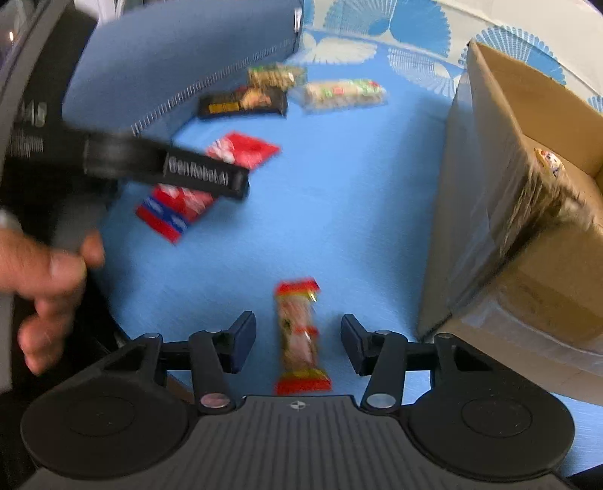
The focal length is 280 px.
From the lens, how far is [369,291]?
0.183 m

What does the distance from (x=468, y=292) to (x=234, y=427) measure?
0.105 metres

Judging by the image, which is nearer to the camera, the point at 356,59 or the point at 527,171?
the point at 527,171

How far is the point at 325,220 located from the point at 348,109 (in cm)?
19.8

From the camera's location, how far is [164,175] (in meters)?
0.112

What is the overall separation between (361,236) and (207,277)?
11.7 cm

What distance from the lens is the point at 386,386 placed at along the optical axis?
0.203 feet

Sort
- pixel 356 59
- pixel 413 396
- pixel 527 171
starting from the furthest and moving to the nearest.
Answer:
1. pixel 356 59
2. pixel 413 396
3. pixel 527 171

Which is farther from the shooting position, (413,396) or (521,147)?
(413,396)

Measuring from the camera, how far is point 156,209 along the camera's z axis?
0.732 feet

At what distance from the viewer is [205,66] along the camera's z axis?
30.1cm

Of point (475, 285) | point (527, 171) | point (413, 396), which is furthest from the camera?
point (413, 396)

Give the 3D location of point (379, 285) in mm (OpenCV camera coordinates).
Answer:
(55, 22, 186)

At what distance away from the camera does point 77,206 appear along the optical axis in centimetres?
10.0

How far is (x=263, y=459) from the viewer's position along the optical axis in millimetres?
40

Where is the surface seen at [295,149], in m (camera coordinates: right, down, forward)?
(-0.003, -0.104, 0.273)

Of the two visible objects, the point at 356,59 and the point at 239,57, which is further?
the point at 356,59

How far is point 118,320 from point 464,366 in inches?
8.18

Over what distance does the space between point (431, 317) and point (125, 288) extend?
0.211 metres

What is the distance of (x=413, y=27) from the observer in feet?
1.314

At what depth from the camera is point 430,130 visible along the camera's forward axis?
307mm

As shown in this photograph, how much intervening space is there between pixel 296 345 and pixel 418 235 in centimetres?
13.1

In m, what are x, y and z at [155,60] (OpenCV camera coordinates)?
(-0.157, -0.211, 0.226)
